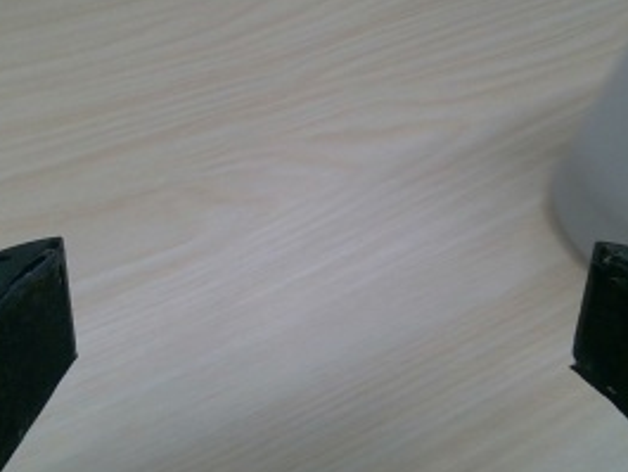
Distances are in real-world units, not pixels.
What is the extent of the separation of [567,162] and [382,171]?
0.07 m

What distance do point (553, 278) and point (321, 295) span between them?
79 millimetres

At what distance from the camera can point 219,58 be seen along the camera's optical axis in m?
0.25

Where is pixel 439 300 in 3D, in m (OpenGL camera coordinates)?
(0.041, -0.021, -0.172)

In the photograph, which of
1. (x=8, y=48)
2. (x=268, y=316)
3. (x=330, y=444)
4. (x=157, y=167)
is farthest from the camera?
(x=8, y=48)

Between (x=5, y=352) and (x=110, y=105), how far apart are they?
0.588 ft

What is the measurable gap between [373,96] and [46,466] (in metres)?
0.19

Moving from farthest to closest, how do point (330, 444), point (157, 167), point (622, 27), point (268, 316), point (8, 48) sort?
point (622, 27)
point (8, 48)
point (157, 167)
point (268, 316)
point (330, 444)

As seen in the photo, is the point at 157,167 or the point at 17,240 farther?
the point at 157,167

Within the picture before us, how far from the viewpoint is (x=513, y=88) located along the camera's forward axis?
0.795 ft

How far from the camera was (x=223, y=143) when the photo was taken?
0.21 metres

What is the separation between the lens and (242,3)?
281 mm

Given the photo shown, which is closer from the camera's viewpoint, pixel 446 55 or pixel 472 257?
pixel 472 257

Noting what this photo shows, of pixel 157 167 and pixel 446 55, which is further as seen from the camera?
pixel 446 55

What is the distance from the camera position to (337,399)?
149 mm

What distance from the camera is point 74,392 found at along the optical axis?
0.476 ft

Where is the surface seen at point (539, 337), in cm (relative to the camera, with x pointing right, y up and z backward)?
(7.0, -3.2, -16.5)

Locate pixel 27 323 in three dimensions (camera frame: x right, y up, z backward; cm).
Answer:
(-4.2, -1.3, -7.2)

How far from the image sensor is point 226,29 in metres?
0.26

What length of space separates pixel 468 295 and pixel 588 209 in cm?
5.7

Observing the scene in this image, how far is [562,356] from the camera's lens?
161 mm

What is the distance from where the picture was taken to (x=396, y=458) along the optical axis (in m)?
0.14

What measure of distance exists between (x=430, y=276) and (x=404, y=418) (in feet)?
0.17
